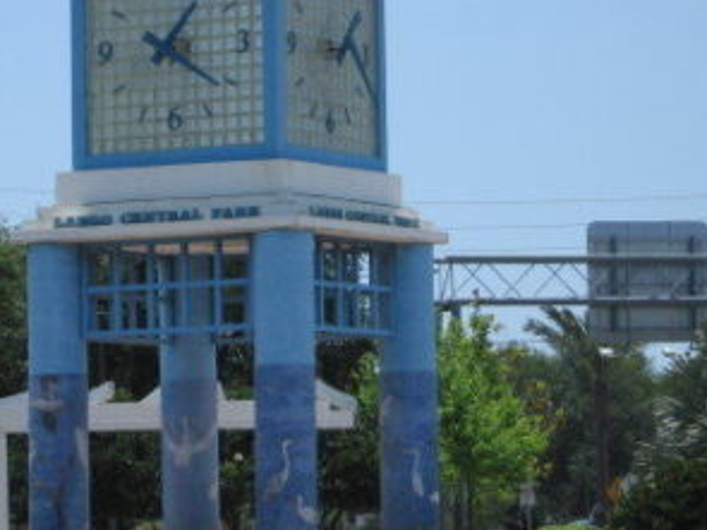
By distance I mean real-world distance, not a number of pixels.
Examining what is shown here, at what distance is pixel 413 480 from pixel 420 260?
3176 millimetres

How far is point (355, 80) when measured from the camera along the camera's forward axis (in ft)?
114

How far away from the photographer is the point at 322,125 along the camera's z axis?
111 ft

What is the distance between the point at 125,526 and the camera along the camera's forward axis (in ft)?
240

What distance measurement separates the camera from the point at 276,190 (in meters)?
32.6

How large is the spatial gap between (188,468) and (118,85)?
5.87 meters

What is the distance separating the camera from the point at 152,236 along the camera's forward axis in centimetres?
3307

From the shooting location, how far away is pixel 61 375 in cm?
3350

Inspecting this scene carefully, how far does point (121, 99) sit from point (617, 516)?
12857 mm

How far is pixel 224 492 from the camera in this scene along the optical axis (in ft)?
208

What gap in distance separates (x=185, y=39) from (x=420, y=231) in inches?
172

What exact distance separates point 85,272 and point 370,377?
29.7 m

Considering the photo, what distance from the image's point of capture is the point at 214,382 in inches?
1409

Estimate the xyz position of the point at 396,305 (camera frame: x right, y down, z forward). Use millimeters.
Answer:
(620, 586, 34551)

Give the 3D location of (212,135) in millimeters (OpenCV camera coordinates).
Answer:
(-1967, -1800, 33336)

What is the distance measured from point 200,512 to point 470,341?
27806 millimetres

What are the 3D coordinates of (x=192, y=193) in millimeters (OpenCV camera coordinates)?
(-2221, -994, 33160)

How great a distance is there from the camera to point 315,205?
32.8 meters
